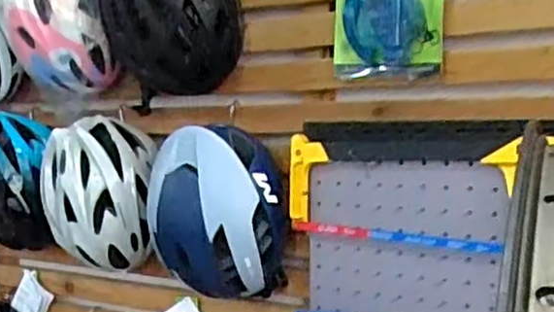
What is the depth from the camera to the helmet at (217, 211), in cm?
105.8
